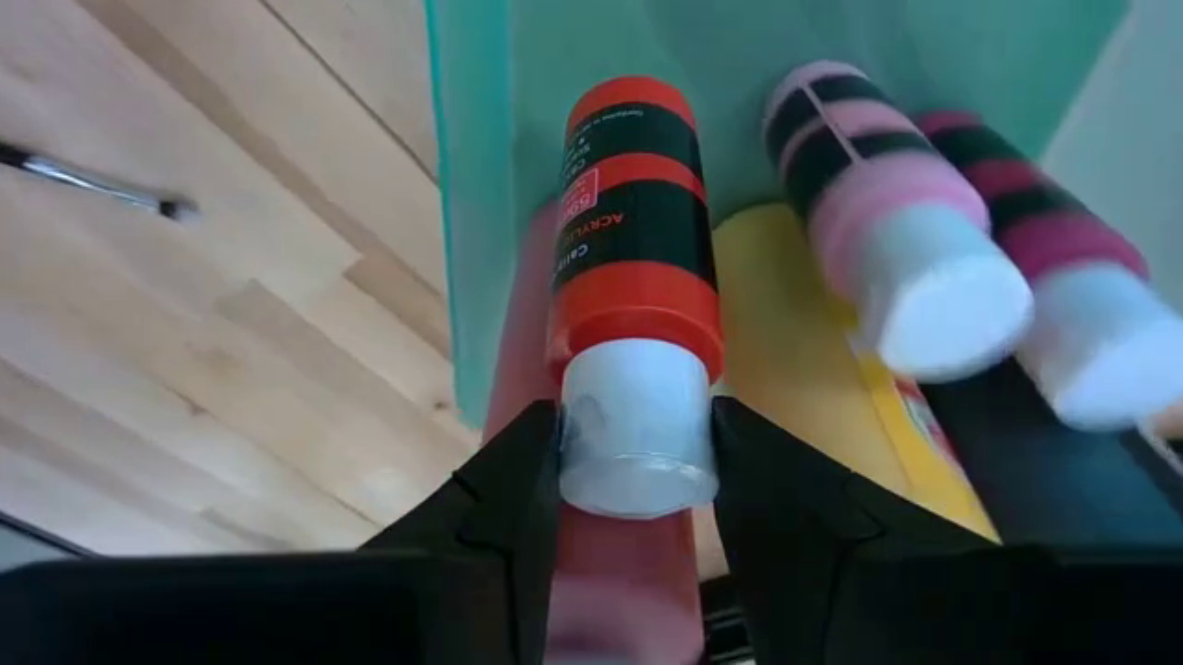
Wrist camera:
If you cut out the white cap at [638, 455] and the pink bottle at [890, 205] and pasted them in a row reversing their left-to-right order, which would be leftmost, the pink bottle at [890, 205] or the white cap at [638, 455]? the pink bottle
Turn the picture upside down. Is the pink bottle at [890, 205] now to the left or right of the white cap at [638, 455]? left
Does a band rising from the image's bottom edge touch the white cap at [638, 455] before it touches the pink bottle at [890, 205]? yes
